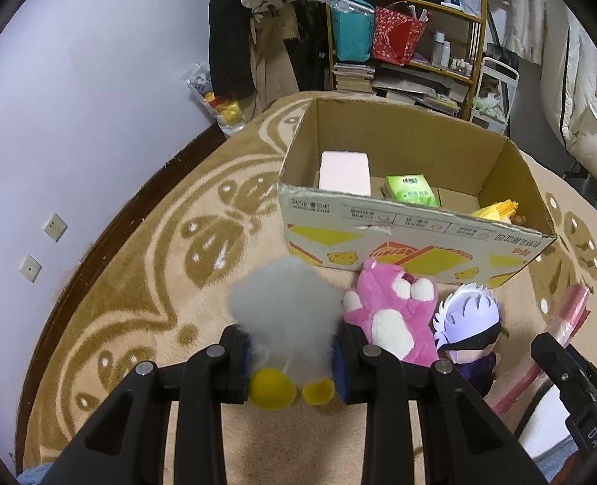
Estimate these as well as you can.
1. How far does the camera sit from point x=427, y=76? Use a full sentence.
Relative to the camera, point x=427, y=76 sits at a depth of 80.5 centimeters.
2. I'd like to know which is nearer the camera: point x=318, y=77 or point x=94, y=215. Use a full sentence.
Of point x=318, y=77 and point x=94, y=215, the shallower in depth is point x=94, y=215.
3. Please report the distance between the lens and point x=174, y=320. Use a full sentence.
Point x=174, y=320 lies at roughly 22.9 centimeters from the camera.
